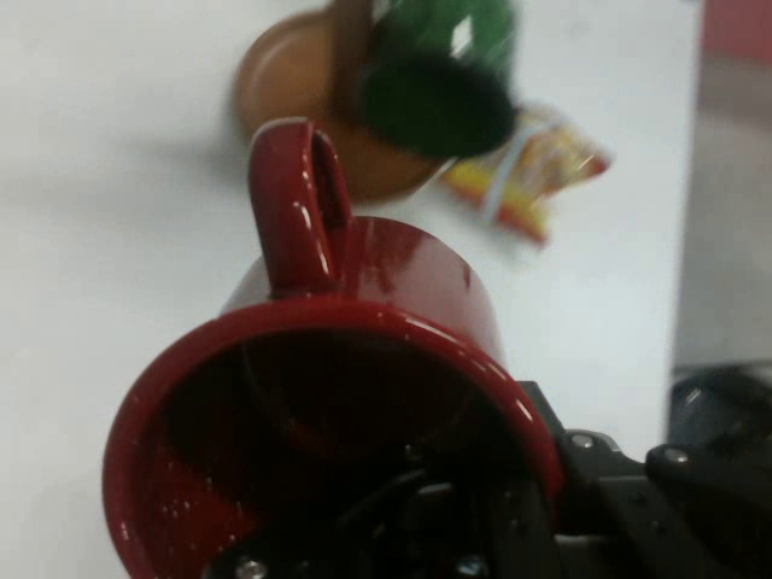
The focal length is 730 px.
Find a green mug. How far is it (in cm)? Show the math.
Pixel: (432, 91)
Edge pixels: (361, 79), (509, 79)
Apparent size = 509 - 361 = 148 px
Real size ~ 7.7 cm
Distance = focal length * real size / apparent size = 730 * 7.7 / 148 = 38.0 cm
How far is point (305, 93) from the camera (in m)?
0.49
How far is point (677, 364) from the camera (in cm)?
104.7
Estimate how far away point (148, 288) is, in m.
0.45
